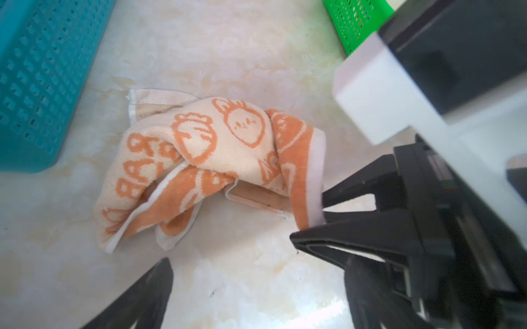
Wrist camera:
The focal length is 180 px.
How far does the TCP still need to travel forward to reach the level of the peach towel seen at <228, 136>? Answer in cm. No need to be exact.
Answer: 10
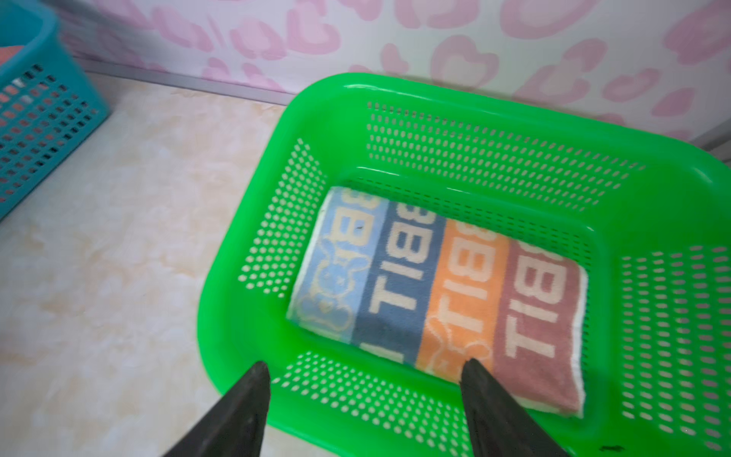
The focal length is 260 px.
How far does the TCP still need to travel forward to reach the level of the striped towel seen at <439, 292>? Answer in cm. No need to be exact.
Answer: 13
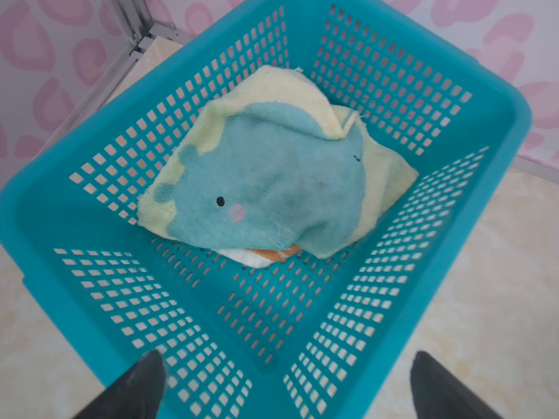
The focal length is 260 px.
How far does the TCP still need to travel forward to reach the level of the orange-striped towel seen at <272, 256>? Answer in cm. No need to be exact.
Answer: 15
